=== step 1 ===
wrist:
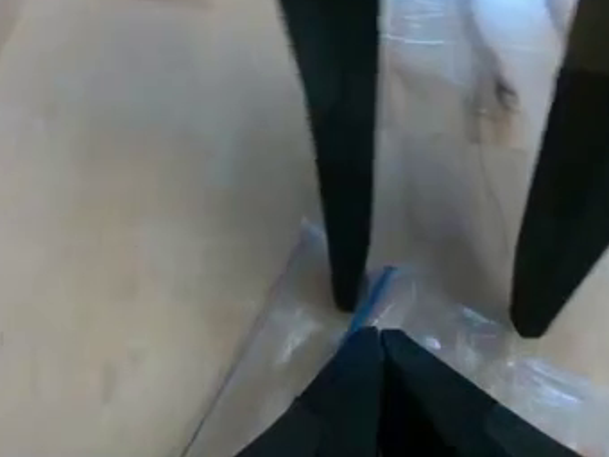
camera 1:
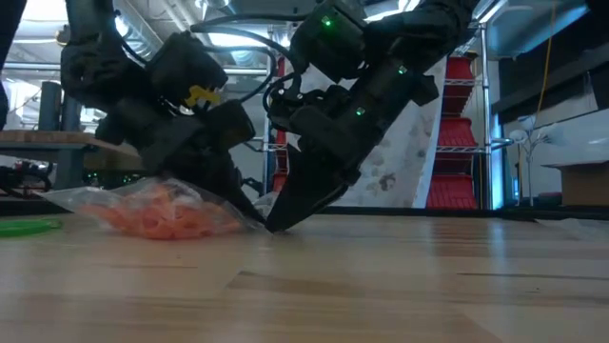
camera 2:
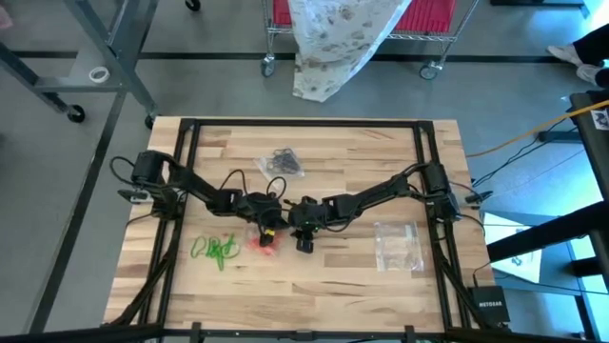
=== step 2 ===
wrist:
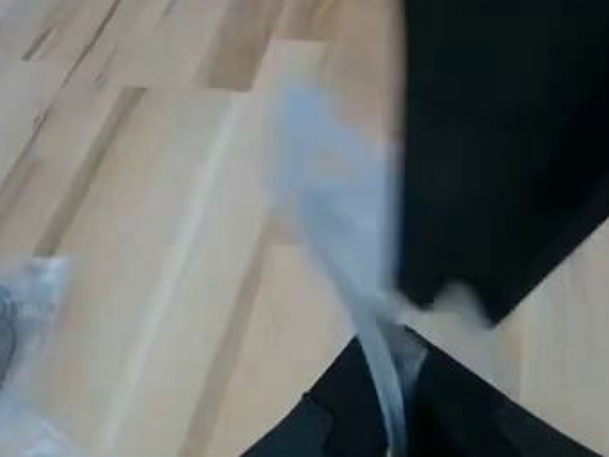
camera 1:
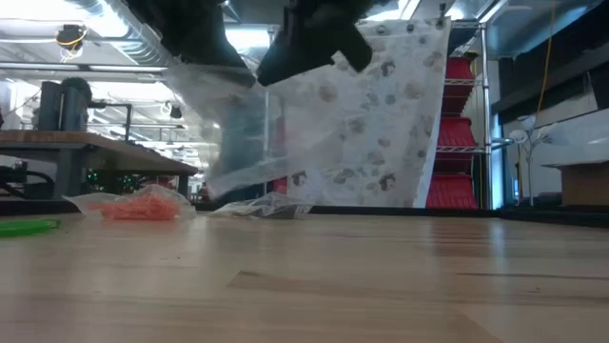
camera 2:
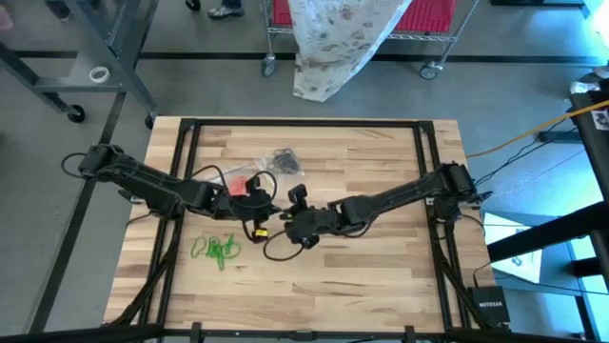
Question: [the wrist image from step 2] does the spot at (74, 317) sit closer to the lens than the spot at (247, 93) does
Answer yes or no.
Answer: Yes.

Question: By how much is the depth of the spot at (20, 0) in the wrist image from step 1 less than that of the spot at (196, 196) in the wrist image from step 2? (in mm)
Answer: 199 mm.

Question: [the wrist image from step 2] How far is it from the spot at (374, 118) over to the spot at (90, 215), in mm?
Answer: 178 mm.

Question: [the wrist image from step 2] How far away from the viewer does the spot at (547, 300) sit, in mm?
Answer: 277 mm.

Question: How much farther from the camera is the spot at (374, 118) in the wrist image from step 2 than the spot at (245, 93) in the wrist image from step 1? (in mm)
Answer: 222 mm.

